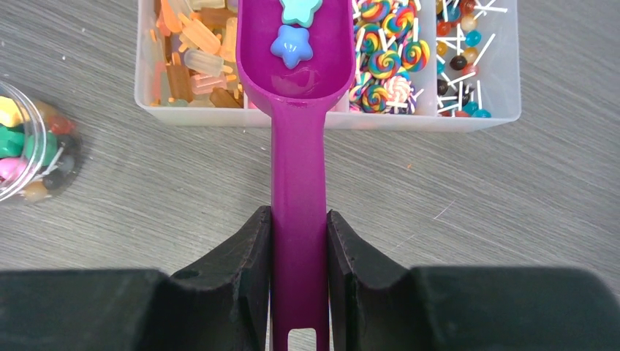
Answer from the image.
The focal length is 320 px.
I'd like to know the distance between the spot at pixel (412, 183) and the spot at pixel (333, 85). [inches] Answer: 6.7
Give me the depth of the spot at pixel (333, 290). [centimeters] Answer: 10.0
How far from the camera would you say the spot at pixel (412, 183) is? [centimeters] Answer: 29.5
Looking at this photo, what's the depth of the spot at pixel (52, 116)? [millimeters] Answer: 232
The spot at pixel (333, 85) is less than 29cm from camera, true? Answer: Yes.
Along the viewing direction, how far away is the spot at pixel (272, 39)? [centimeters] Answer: 16.4
